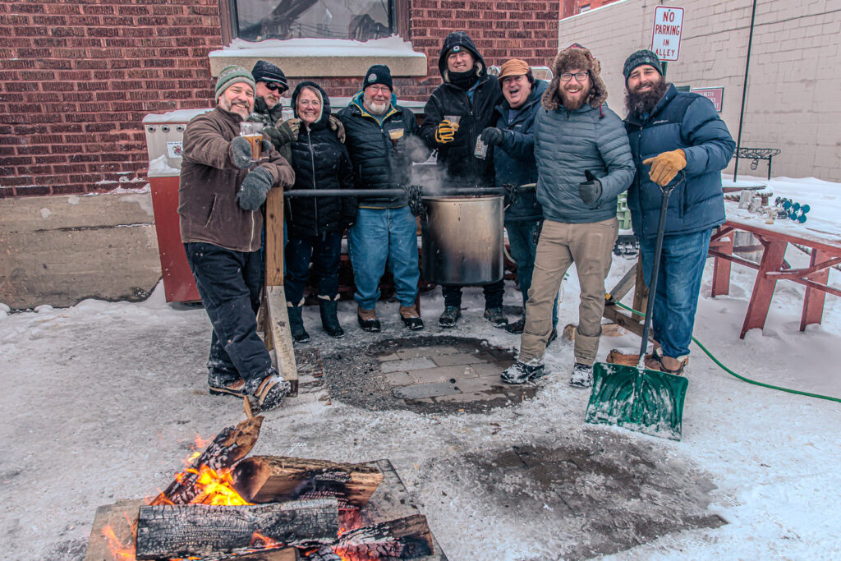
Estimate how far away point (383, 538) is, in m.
1.918
